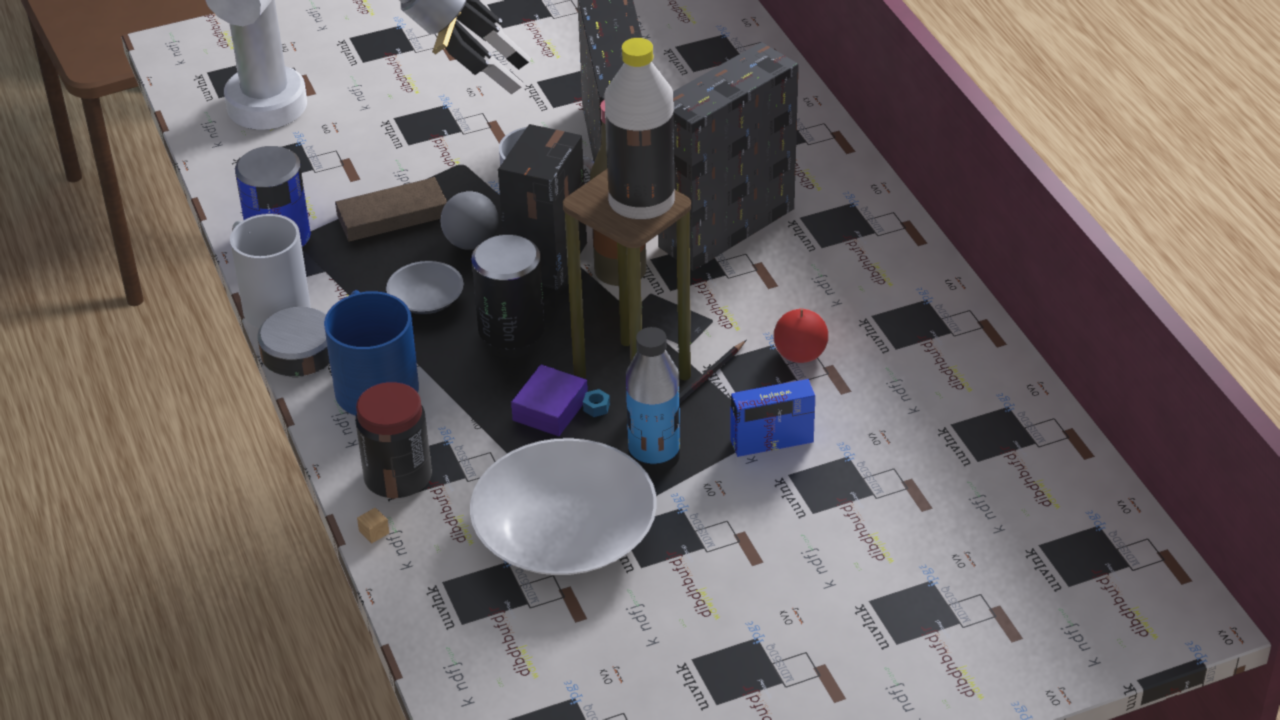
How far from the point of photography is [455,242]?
2.669 metres

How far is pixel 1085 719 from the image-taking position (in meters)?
2.193

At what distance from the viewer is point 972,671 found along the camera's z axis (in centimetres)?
222.0

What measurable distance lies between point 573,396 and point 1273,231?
1960mm

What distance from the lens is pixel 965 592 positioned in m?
2.293

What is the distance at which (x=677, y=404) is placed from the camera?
7.808 feet

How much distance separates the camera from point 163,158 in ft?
13.934

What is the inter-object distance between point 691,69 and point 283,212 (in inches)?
23.30

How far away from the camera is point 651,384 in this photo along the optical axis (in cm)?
234.2

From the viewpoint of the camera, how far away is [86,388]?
12.463 feet

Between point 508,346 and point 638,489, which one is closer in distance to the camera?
point 638,489

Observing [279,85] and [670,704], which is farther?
[279,85]

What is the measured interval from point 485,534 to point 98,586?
133.3cm

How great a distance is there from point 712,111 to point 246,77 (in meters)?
0.644

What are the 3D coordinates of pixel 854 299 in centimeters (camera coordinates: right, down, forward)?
(24.1, -6.8, 261.8)

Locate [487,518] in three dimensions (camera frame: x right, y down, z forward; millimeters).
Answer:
(-154, 160, 2353)

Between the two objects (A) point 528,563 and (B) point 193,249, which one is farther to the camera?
(B) point 193,249
